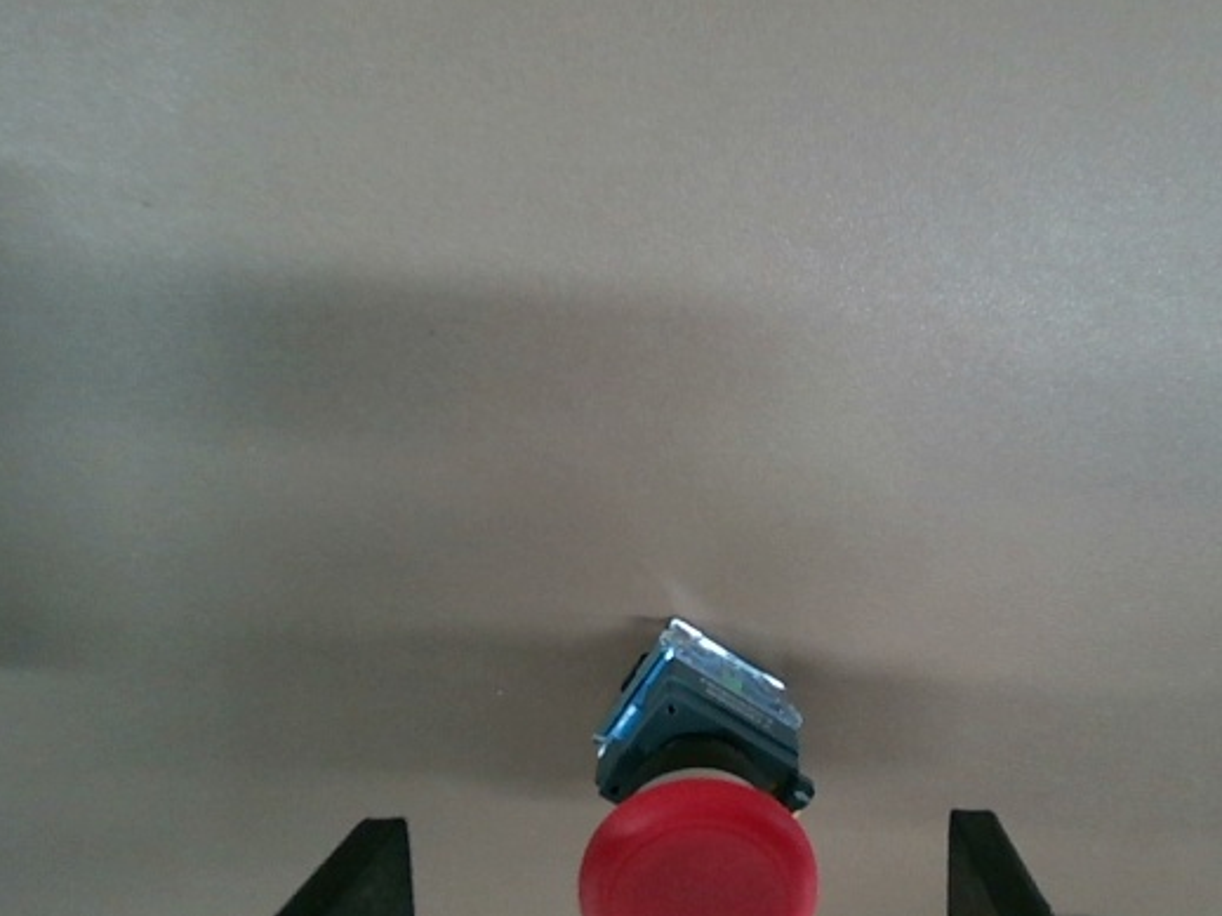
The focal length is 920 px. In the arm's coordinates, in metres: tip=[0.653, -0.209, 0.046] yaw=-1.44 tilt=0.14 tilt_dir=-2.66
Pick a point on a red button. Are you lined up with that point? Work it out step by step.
Red button: pixel (700, 870)
Where the gripper would land: (684, 835)
Offset right in the picture ≈ 0.003 m
Offset up in the picture ≈ 0.008 m (measured in the arm's xy plane; from this camera angle, the point appears below the landing spot)
Picture right, in the arm's axes = (cos(yaw), sin(yaw)) = (cos(-1.44), sin(-1.44)) = (0.130, -0.991)
Picture up, in the arm's axes = (-sin(yaw), cos(yaw)) = (0.991, 0.130)
Move = offset right * picture right + offset up * picture up = 0.003 * (0.130, -0.991) + 0.008 * (0.991, 0.130) = (0.008, -0.002) m
Goal = tip + move = (0.653, -0.209) + (0.008, -0.002) = (0.661, -0.211) m
Distance to move = sqrt(0.008^2 + (-0.002)^2) = 0.008 m
Lined up (within 0.02 m)? 0.008 < 0.02, so yes
